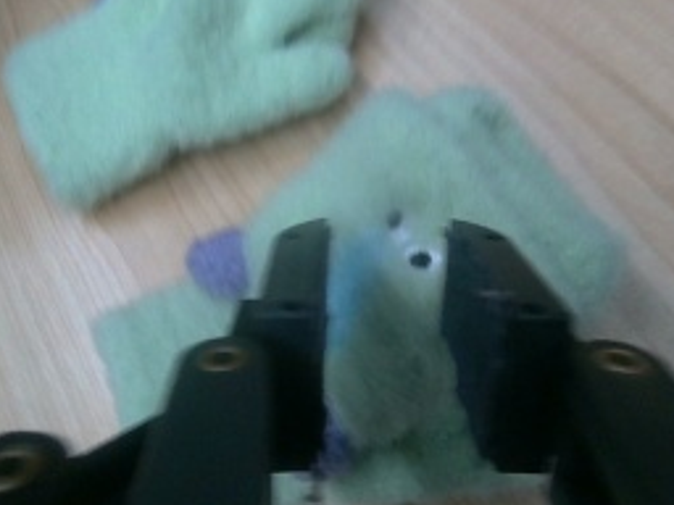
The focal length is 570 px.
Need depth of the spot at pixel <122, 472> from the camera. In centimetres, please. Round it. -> 7 centimeters
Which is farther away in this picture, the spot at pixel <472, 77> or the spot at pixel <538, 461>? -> The spot at pixel <472, 77>
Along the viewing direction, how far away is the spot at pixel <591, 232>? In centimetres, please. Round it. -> 11 centimeters
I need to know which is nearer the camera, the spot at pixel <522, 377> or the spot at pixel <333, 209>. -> The spot at pixel <522, 377>
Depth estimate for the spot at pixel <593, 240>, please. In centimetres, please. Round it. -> 11 centimeters
